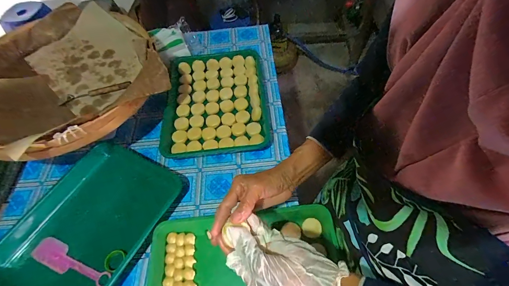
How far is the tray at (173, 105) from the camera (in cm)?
72.9
